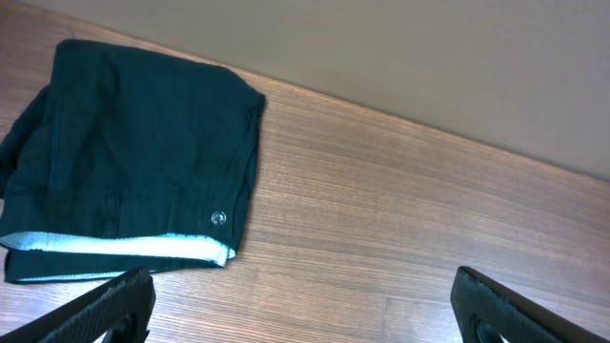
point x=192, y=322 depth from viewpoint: 32.5 centimetres
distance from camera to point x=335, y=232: 40.6 centimetres
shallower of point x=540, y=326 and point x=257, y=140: Point x=540, y=326
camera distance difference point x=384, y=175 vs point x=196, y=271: 11.3 centimetres
